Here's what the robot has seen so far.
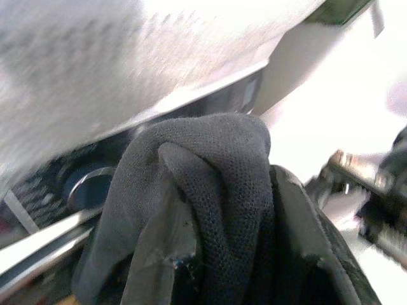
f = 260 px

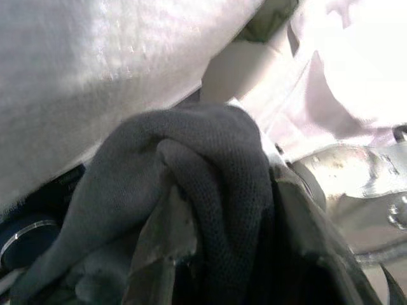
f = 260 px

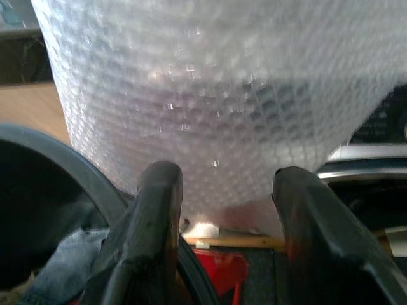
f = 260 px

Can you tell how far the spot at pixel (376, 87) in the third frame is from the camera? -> 163 millimetres
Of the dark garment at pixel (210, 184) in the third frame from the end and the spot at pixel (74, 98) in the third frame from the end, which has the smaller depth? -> the dark garment at pixel (210, 184) in the third frame from the end
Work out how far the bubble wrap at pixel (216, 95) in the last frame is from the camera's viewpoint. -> 122 millimetres
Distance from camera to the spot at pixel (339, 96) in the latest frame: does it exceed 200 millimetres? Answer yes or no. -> no
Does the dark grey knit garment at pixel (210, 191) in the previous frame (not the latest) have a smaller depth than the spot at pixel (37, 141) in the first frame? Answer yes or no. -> yes
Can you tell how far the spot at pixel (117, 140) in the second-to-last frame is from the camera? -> 92 millimetres
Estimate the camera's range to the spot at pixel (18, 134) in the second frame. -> 118 millimetres
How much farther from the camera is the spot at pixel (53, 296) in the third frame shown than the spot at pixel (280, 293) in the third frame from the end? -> 184 millimetres
